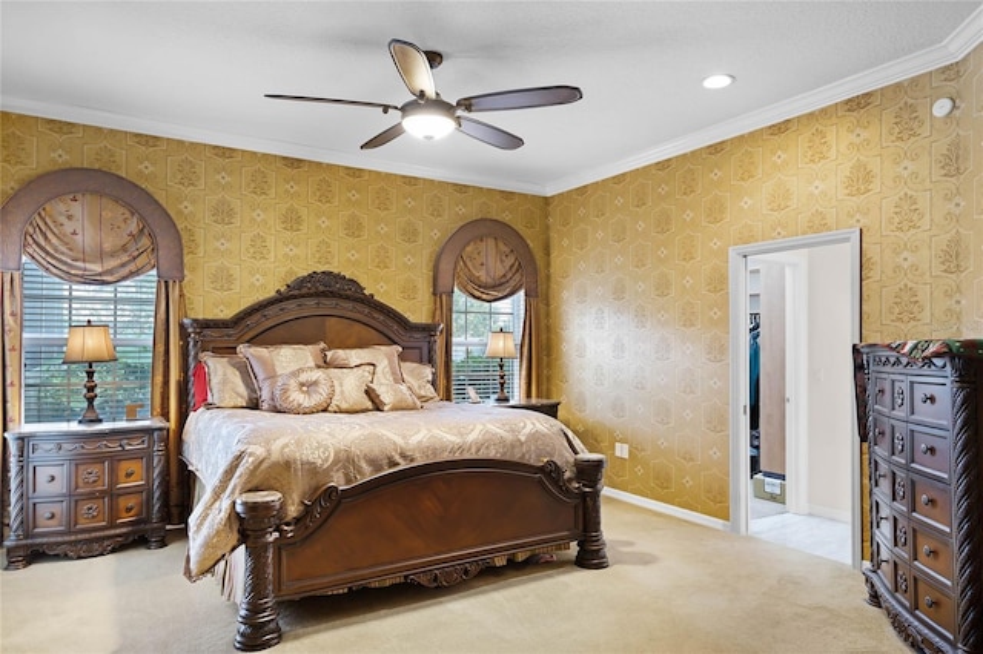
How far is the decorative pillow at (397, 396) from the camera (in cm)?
430.9
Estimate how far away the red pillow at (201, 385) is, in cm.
441.4
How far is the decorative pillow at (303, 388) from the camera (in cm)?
406.2
